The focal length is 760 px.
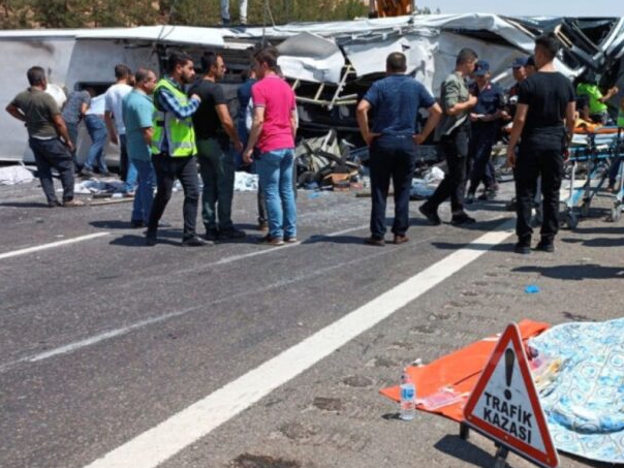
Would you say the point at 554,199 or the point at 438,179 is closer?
the point at 554,199

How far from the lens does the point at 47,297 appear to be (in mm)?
6302

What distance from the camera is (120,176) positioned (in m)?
13.6

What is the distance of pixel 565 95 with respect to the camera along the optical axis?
287 inches

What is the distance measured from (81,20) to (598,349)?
2752cm

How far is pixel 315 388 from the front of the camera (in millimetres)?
4255

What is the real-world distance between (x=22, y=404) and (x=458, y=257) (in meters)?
4.58

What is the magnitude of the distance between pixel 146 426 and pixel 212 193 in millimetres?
4974

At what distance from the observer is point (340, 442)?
3.62 m

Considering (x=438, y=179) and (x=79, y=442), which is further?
(x=438, y=179)

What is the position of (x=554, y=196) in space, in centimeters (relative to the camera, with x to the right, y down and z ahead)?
(241, -37, 746)

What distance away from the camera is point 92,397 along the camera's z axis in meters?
4.20

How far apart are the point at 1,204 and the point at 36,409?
320 inches

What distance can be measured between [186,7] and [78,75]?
53.1ft

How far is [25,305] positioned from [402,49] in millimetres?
9646

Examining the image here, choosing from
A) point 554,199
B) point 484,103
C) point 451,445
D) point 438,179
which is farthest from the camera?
point 438,179

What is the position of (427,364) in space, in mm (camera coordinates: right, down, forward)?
(699, 790, 4598)

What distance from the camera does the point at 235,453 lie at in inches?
139

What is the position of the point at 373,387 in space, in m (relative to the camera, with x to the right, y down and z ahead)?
(0.34, 0.86, 4.26)

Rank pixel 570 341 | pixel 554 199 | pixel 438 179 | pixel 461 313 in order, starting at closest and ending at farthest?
pixel 570 341 → pixel 461 313 → pixel 554 199 → pixel 438 179

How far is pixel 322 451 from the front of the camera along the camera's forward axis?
11.6 feet

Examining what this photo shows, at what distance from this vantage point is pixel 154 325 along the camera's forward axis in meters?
5.47
